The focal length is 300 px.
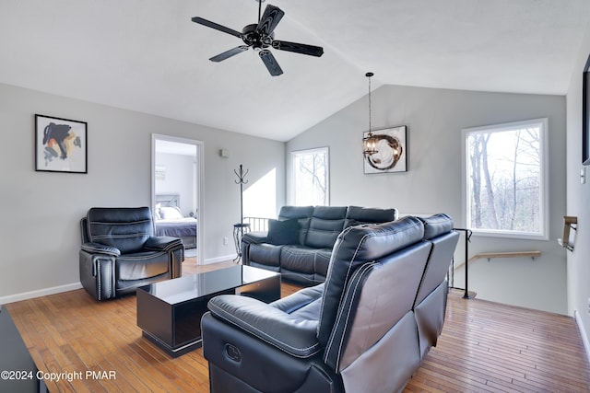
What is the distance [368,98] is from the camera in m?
5.77

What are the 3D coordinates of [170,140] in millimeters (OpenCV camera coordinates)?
(-2040, -918, 4930)

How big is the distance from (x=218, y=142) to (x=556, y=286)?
18.2 feet

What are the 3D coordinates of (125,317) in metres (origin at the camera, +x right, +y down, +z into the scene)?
(-1.69, 1.20, 3.01)

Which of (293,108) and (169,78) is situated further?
(293,108)

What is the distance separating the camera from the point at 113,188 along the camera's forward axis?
4.30 meters

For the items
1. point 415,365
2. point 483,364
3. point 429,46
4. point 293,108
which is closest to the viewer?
point 415,365

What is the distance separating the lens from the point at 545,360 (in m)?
2.16

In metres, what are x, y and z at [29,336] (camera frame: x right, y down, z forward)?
(-2.27, 1.20, 2.58)

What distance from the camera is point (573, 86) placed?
2.97 metres

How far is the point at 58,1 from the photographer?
2.56 meters

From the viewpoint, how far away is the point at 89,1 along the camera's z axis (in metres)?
2.61

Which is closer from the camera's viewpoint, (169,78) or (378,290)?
(378,290)

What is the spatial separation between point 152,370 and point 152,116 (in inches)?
149

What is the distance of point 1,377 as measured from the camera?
4.41ft

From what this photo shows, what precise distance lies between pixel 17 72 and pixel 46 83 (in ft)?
0.92

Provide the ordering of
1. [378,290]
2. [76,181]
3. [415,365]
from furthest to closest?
[76,181] → [415,365] → [378,290]

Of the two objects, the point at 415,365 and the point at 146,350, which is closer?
the point at 415,365

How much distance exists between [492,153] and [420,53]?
205 cm

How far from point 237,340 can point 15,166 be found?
3.77 m

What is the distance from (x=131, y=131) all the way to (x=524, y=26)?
472 cm

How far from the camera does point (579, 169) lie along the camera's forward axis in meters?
2.65

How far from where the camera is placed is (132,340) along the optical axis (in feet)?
8.21
